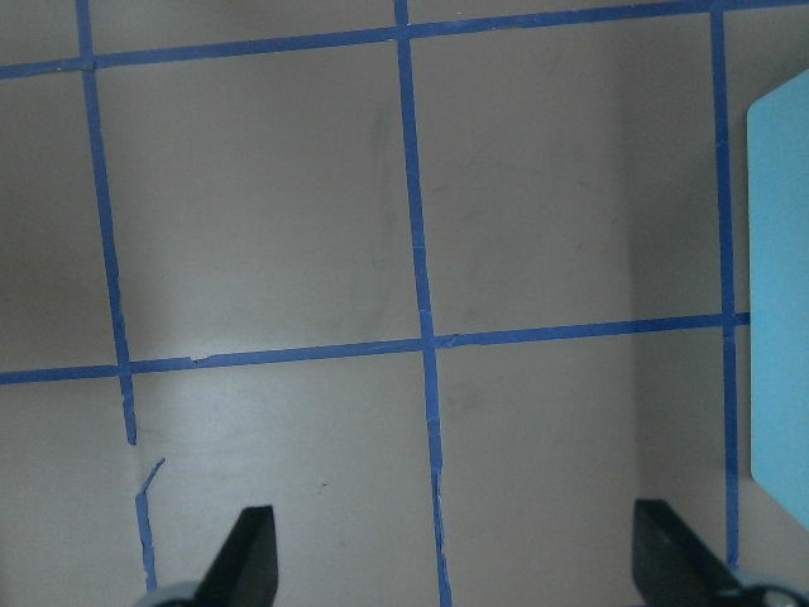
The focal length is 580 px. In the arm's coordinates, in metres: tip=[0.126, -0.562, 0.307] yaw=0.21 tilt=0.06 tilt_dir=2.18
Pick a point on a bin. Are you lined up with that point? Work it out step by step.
Bin: at (781, 291)
Going straight down, the gripper lands at: (433, 360)
Gap right in the picture ~ 0.248 m
Gap up in the picture ~ 0.051 m
Picture right, in the arm's axes = (cos(yaw), sin(yaw)) = (cos(0.21), sin(0.21)) = (0.978, 0.208)
Picture up, in the arm's axes = (-sin(yaw), cos(yaw)) = (-0.208, 0.978)
Move = gap right * picture right + gap up * picture up = 0.248 * (0.978, 0.208) + 0.051 * (-0.208, 0.978) = (0.232, 0.101) m
Target = tip + move = (0.126, -0.562) + (0.232, 0.101) = (0.358, -0.461) m
Distance to move = sqrt(0.232**2 + 0.101**2) = 0.253 m
Lined up (within 0.02 m)? 0.253 >= 0.02, so no
